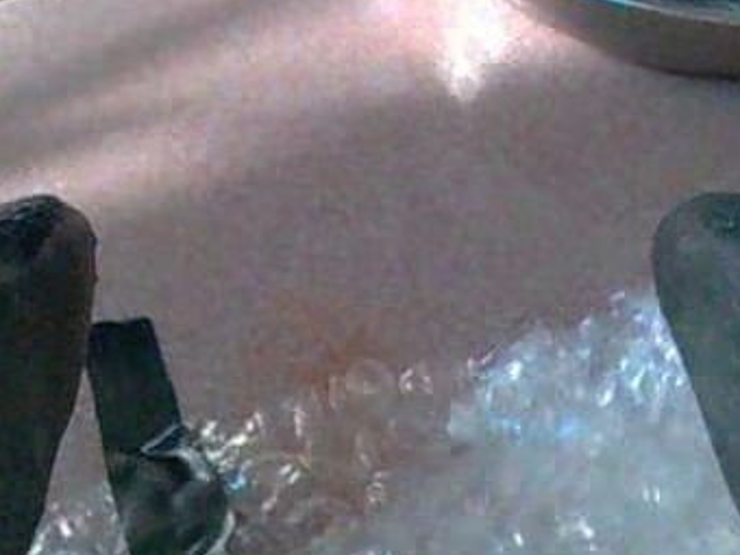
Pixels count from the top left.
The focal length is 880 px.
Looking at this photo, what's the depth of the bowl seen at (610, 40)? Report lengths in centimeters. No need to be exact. 20 centimeters
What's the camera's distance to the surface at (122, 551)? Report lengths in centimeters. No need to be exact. 14 centimeters
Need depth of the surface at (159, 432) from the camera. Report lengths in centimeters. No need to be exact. 15 centimeters
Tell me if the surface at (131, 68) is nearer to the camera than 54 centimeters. yep
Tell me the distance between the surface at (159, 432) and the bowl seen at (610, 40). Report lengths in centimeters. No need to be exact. 13 centimeters
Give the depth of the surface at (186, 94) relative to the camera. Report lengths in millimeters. 210 millimeters
